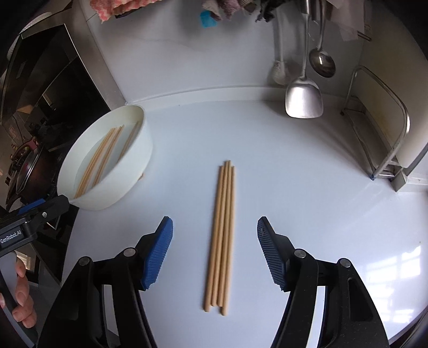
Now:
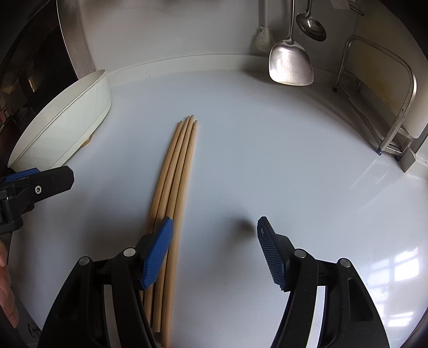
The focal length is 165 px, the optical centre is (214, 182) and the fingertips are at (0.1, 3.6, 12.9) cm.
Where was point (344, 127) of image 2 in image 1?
[345, 157]
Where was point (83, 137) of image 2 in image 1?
[138, 175]
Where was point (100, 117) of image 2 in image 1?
[147, 157]
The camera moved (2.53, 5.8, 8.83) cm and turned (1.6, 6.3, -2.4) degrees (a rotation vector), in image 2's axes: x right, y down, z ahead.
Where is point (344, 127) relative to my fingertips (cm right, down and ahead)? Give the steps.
In image 1: (345, 157)
Lens distortion: too large to triangulate
Depth ≈ 19.4 cm
Right of the camera ≈ 21.1 cm
Down from the camera ≈ -8.9 cm
Offset = (right, down, depth) − fingertips = (21.1, -8.9, 19.4) − (0.1, 3.6, 12.9) = (21.0, -12.5, 6.5) cm
Between the fingers? no
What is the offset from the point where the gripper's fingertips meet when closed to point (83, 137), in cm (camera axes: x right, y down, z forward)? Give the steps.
In image 1: (138, 175)
Lens distortion: too large to triangulate
Depth ≈ 18.9 cm
Right of the camera ≈ -20.5 cm
Down from the camera ≈ -6.9 cm
Offset = (right, down, depth) − fingertips = (-20.5, -6.9, 18.9) − (0.1, 3.6, 12.9) = (-20.6, -10.5, 6.0) cm
Between the fingers? no
